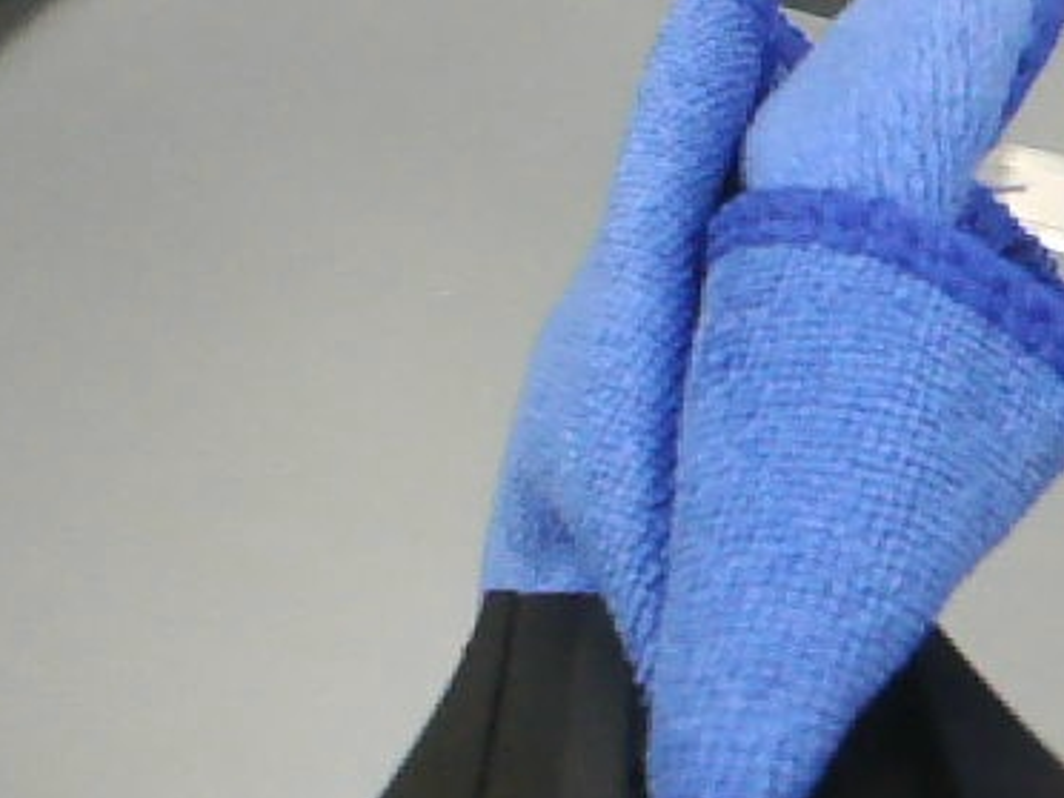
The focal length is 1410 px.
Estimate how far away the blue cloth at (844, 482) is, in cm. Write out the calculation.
Actual size ≈ 2.8 cm
Opposite edges: (679, 455), (1023, 513)
Size in the image = √((1023 − 679)² + (513 − 455)²) = 349 px
Depth = focal length × actual size / size in the image = 1410 × 2.8 / 349 = 11.3 cm
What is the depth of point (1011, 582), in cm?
114.9
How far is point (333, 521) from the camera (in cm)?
125.0
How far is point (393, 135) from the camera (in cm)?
156.4
